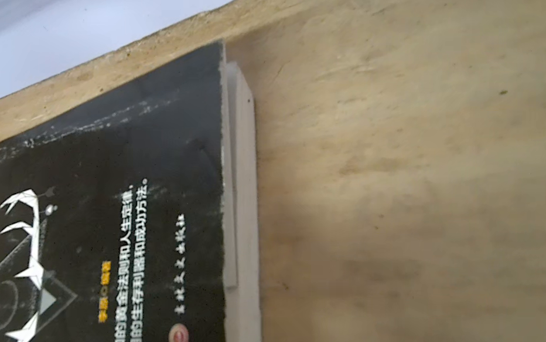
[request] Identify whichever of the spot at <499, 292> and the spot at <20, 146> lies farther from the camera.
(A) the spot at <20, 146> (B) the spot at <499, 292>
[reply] (A) the spot at <20, 146>
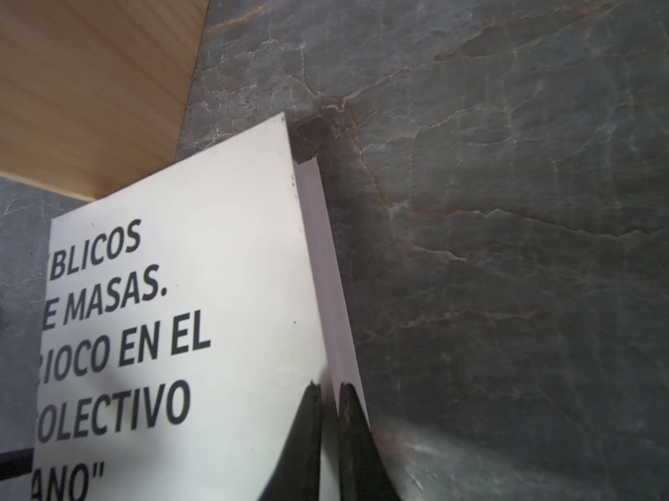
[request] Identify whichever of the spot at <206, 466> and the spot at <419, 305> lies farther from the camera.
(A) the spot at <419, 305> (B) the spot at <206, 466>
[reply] (A) the spot at <419, 305>
